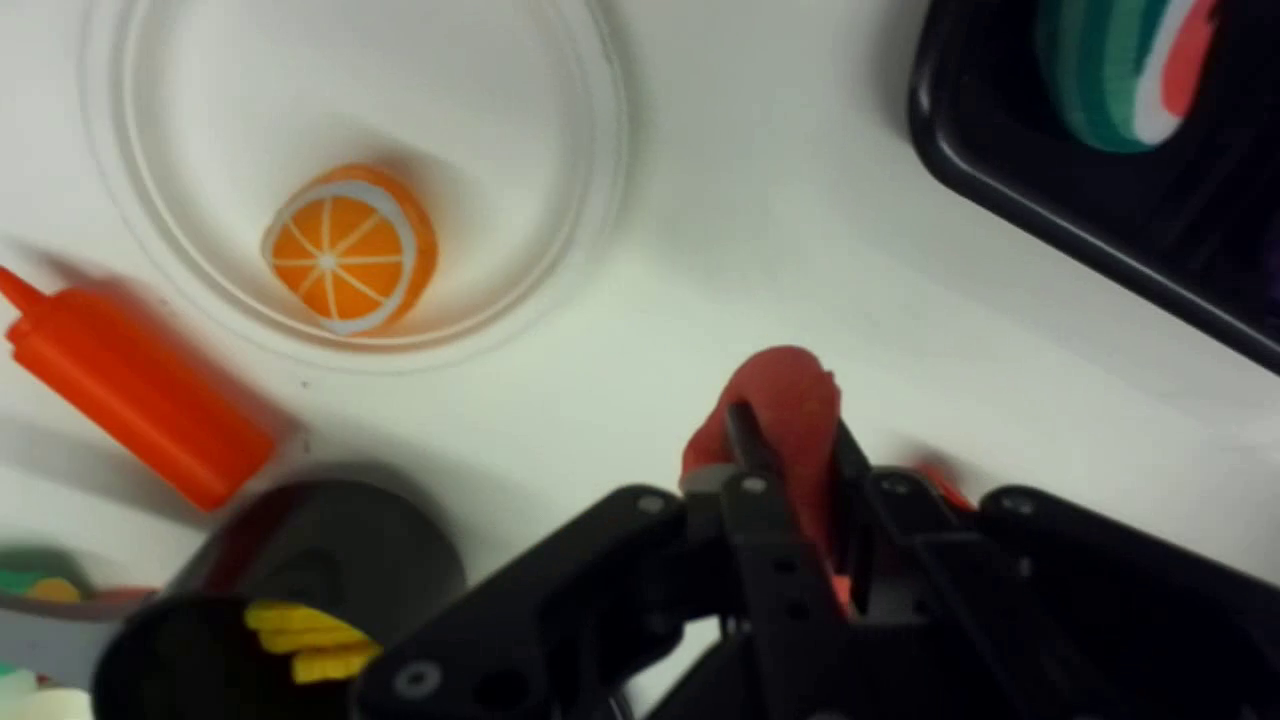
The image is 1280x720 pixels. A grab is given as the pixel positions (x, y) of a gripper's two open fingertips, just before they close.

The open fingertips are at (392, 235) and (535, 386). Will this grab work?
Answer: No

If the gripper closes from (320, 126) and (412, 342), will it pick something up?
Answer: Yes

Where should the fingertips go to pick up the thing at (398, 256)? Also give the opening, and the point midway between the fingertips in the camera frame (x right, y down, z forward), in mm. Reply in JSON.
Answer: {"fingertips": [[294, 149], [439, 321]], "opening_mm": 74, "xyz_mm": [-96, -43, 257]}

